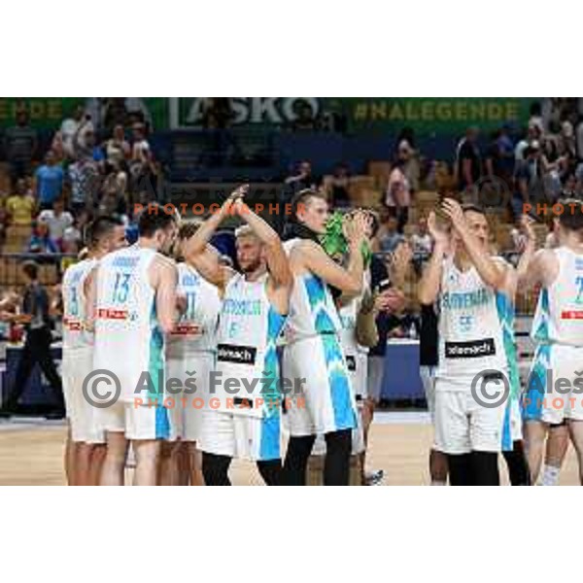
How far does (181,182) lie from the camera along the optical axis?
66.5 ft

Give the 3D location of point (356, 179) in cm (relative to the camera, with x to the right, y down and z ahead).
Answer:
(77, -134, 2072)

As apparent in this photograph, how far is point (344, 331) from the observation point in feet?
33.5

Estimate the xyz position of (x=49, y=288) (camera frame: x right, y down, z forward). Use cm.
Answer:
(-242, -3, 1738)

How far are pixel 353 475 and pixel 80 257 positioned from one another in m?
2.56

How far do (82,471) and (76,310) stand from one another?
0.96 metres

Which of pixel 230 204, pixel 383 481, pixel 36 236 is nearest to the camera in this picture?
pixel 230 204

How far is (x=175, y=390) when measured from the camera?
9.63 meters

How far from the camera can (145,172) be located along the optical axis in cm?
1991

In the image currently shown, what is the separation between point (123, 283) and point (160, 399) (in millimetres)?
656

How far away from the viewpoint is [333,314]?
30.8ft

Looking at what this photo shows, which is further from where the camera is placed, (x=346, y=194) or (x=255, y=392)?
(x=346, y=194)

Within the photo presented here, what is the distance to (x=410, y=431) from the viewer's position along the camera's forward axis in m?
14.7

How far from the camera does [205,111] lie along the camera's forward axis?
71.8ft

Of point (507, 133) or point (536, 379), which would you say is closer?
point (536, 379)

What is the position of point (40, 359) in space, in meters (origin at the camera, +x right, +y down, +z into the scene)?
(-2.22, 0.60, 15.38)

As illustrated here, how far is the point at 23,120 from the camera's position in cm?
2166

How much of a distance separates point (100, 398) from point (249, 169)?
11316mm

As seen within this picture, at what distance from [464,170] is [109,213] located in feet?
14.5

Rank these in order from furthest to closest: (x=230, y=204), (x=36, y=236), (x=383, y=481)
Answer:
1. (x=36, y=236)
2. (x=383, y=481)
3. (x=230, y=204)

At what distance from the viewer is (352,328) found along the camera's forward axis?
10.2 meters

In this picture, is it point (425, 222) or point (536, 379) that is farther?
point (425, 222)

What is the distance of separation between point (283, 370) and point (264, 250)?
2.60 feet
